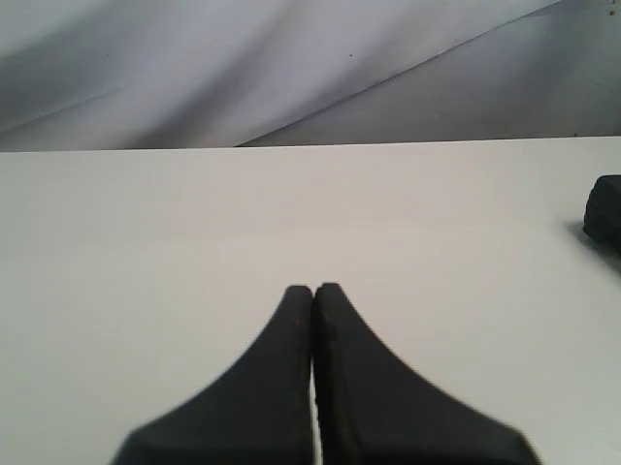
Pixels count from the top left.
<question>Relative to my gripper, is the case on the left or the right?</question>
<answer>Right, as far as I can tell.</answer>
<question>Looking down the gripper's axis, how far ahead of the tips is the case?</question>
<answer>31.6cm forward.</answer>
